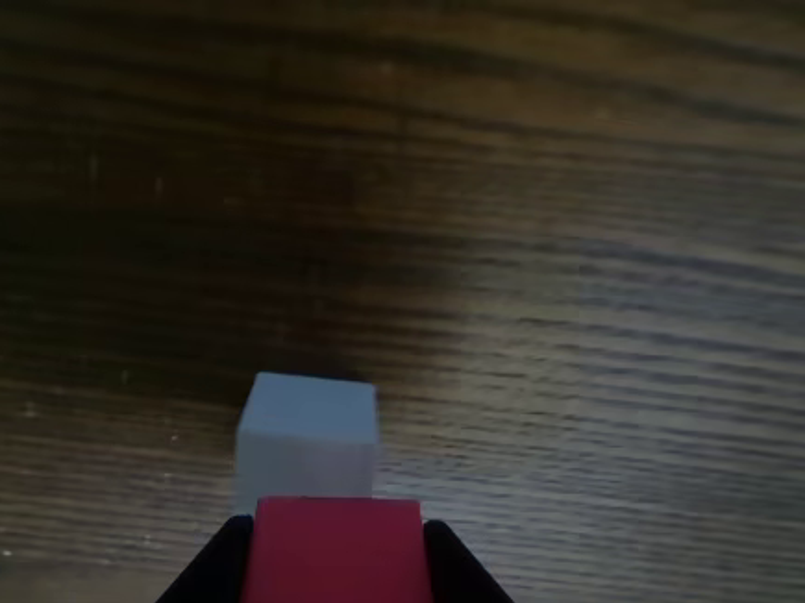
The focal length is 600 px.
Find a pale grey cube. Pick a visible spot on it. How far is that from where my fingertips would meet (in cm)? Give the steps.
Where the fingertips would meet: at (330, 556), depth ≈ 9.6 cm
Pale grey cube: at (306, 433), depth ≈ 11.0 cm
Ahead = object depth - fingertip depth = 11.0 - 9.6 = 1.4 cm
Right of the fingertips ≈ -0.4 cm
Down from the fingertips ≈ -1.8 cm
Total distance = √(ahead² + right² + down²) = √(1.4² + (-0.4)² + (-1.8)²) = 2.3 cm
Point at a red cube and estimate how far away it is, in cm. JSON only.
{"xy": [335, 570], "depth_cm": 7.9}
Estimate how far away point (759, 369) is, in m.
0.129
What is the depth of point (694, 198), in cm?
11.8
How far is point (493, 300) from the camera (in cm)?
12.5
